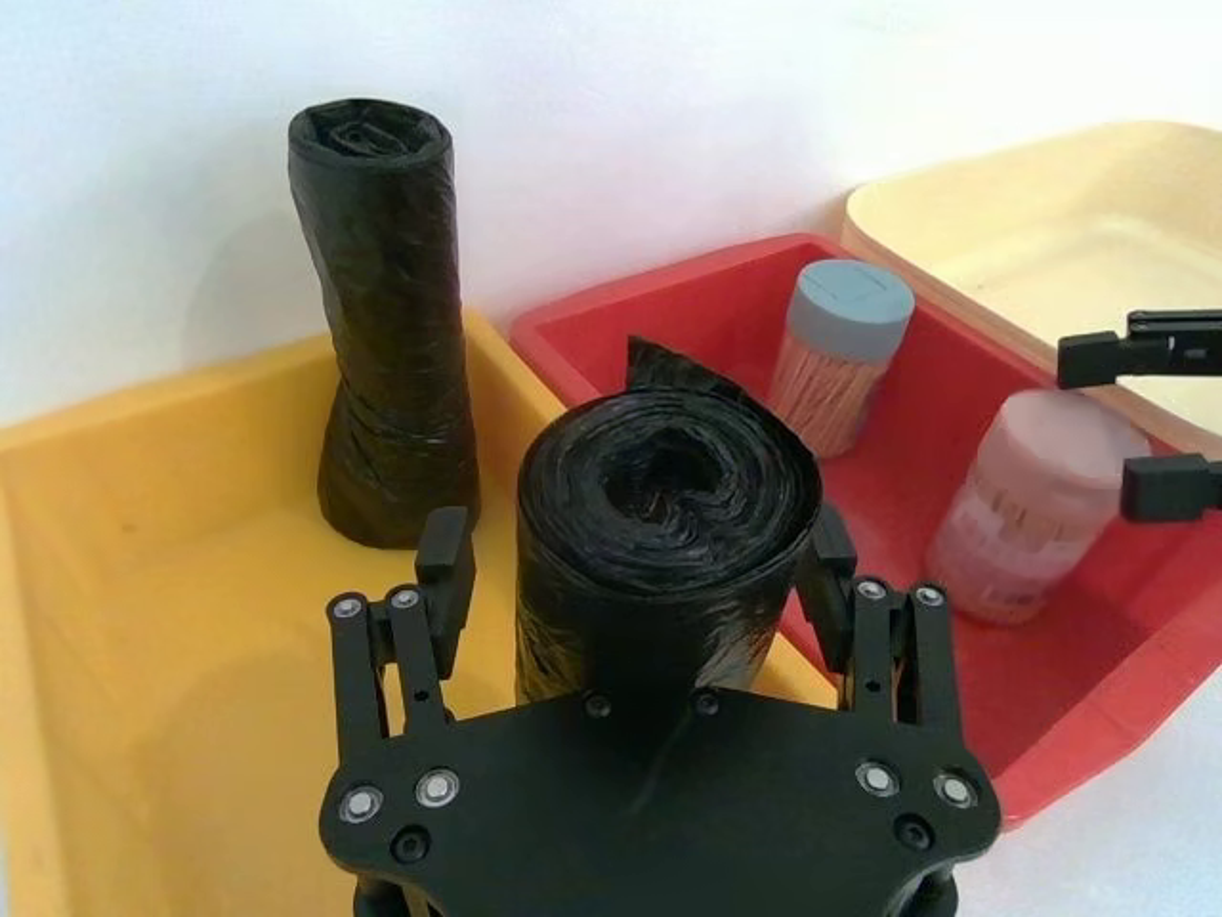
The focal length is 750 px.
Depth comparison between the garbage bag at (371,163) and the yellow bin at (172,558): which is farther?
It would be the yellow bin.
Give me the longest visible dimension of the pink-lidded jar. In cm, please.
I'd put the pink-lidded jar at 9.2 centimetres.
